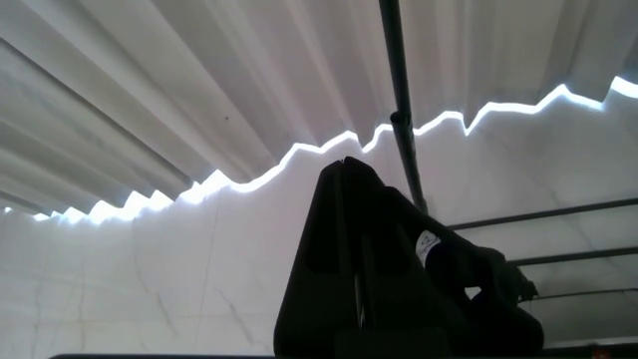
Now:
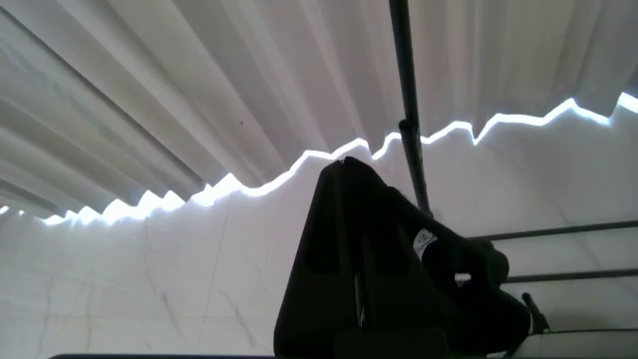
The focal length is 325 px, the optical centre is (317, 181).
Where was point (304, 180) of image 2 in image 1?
[294, 174]
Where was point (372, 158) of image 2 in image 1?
[362, 150]
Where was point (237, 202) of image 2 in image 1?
[227, 199]
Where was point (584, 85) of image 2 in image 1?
[576, 71]
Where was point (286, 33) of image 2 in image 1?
[270, 23]
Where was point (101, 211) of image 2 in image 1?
[87, 212]
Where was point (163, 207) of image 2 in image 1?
[151, 207]
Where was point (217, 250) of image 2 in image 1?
[209, 248]
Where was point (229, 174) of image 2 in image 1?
[217, 170]
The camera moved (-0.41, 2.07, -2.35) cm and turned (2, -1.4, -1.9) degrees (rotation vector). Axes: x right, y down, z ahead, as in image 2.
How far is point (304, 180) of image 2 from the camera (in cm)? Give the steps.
Same point in image 1: (294, 174)
Lens distortion: small
Without the rotation = (294, 174) rotated by (-2, 1.4, 1.9) degrees = (302, 185)
Disparity in y = 185 - 180 = 5 px, too small to triangulate
Depth by eye: about 140.5 cm
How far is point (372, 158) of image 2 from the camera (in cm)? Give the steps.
Same point in image 1: (362, 150)
Lens distortion: small
Without the rotation = (362, 150) rotated by (-2, 1.4, 1.9) degrees = (371, 163)
Disparity in y = 163 - 158 = 5 px, too small to triangulate
Depth by eye: about 135.9 cm
